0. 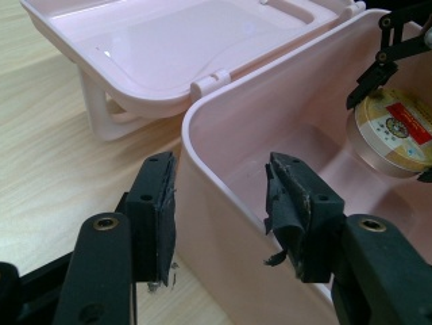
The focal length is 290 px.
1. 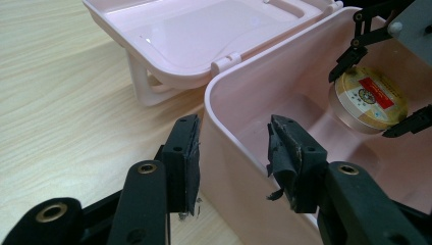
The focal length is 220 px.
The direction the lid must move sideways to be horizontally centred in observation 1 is left.
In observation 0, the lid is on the right.
